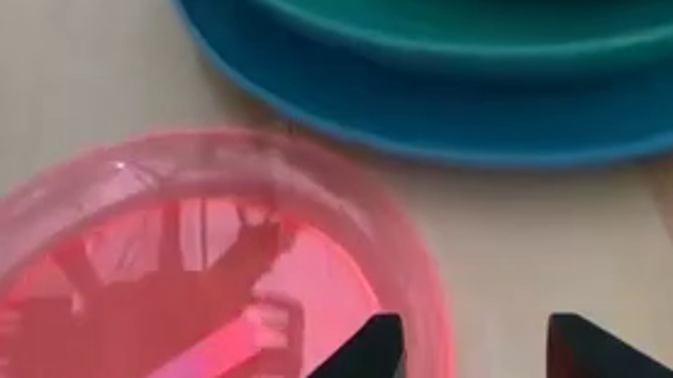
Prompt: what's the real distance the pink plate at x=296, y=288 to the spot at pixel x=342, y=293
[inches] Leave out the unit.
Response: 0.5

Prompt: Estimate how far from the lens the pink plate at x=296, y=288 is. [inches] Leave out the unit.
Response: 8.9

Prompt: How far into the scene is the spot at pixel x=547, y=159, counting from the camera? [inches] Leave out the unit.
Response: 8.6

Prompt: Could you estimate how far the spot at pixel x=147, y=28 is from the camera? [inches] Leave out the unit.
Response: 11.9

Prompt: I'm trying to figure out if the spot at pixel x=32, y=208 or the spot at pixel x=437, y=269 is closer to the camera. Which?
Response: spot at pixel x=437, y=269

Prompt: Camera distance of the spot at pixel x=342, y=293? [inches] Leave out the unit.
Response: 8.7

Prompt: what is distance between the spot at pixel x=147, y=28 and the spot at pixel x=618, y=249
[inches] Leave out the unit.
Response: 7.4

